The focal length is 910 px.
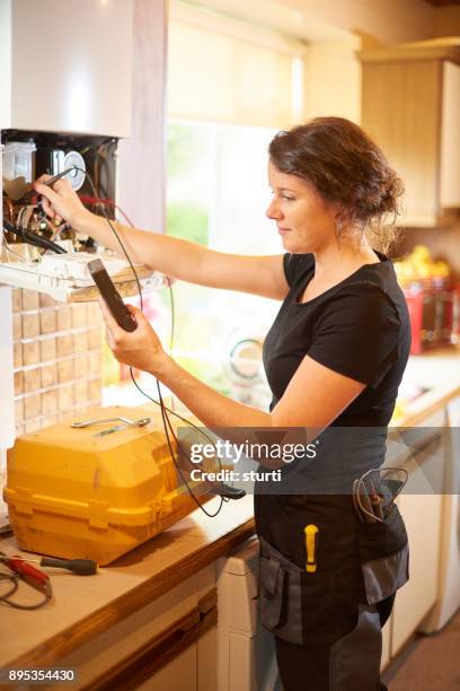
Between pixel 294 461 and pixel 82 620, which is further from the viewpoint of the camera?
pixel 294 461

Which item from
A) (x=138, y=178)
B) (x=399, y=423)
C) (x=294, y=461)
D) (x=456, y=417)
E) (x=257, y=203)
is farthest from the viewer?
(x=257, y=203)

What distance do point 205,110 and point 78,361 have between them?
131 centimetres

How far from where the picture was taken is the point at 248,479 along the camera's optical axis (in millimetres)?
2066

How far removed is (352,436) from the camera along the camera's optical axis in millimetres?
1654

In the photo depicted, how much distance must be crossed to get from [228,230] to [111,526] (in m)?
2.23

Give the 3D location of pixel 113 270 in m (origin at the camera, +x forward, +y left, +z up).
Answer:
(1.75, 0.22, 0.14)

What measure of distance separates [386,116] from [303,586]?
2589 mm

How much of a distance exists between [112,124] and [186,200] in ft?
5.25

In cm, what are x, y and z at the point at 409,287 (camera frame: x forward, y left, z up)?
(377, -74, 24)

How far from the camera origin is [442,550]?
3008 millimetres

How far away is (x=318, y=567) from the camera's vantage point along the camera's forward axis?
166cm

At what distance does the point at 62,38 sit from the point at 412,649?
2201mm

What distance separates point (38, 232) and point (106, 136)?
0.24m

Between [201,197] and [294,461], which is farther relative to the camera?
[201,197]

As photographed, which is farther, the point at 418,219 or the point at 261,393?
the point at 418,219

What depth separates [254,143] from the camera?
364 cm

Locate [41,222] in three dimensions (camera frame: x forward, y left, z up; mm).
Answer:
(1816, 376, 243)

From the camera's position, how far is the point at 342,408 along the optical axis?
1549 millimetres

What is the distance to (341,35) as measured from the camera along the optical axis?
3.63 meters

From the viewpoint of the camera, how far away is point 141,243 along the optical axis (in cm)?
193

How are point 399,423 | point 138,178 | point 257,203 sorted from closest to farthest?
point 138,178 < point 399,423 < point 257,203

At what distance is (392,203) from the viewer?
168 cm
